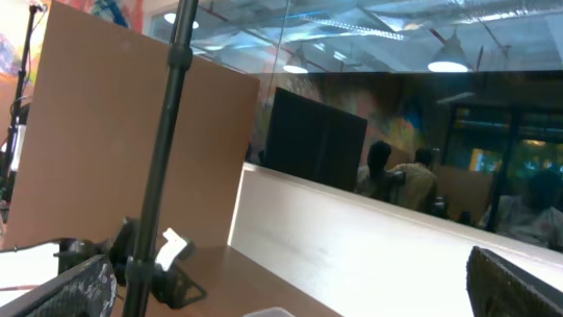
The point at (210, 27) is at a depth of 2876 millimeters.
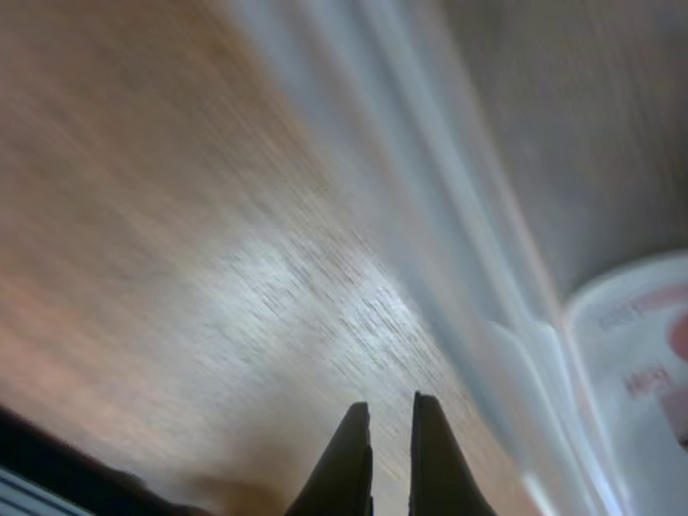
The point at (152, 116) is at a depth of 138 millimeters.
